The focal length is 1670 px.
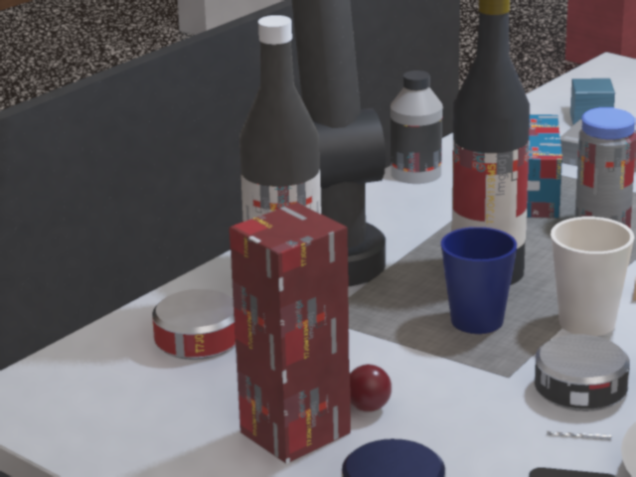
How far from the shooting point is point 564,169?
195.8cm

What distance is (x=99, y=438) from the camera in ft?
4.812

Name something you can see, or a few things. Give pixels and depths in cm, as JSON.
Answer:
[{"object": "box", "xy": [291, 330], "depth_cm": 137.2}]

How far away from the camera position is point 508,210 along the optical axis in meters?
1.661

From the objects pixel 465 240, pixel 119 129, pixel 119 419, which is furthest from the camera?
pixel 119 129

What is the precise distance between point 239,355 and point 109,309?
0.652 m

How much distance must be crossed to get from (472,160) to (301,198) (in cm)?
18.0

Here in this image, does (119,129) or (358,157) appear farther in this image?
(119,129)

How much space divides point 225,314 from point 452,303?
22.0 centimetres

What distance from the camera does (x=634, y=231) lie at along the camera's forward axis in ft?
5.928

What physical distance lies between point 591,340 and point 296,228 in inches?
12.90

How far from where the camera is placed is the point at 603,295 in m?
1.580

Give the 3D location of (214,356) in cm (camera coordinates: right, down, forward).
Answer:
(-9.9, 11.2, 158.6)

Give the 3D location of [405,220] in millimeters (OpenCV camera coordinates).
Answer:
(97, -20, 1846)

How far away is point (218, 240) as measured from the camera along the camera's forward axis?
7.143 feet

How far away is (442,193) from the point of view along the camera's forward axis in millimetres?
1907

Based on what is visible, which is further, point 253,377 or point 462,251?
point 462,251

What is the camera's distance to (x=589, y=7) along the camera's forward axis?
453.4 cm
